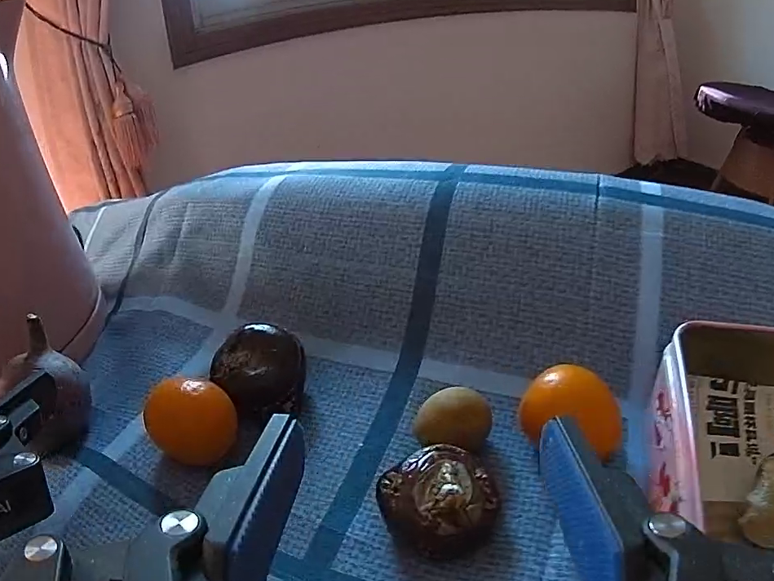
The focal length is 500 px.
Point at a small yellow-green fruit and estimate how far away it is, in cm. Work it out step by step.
Location: (453, 417)
Edges: (417, 413), (492, 422)
Apparent span = √((492 - 417)² + (422 - 413)²) = 76 px
Actual span ≈ 2.8 cm
Distance from the camera = focal length · actual span / apparent span = 500 · 2.8 / 76 = 18.4 cm
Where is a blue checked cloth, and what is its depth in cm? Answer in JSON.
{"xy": [413, 256], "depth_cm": 24.4}
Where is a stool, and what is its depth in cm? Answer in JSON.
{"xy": [768, 126], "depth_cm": 136.3}
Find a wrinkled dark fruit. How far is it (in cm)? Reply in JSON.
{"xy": [440, 507], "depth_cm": 14.7}
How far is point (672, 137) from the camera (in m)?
2.04
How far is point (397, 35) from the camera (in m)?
1.15
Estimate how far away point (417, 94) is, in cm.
127.5
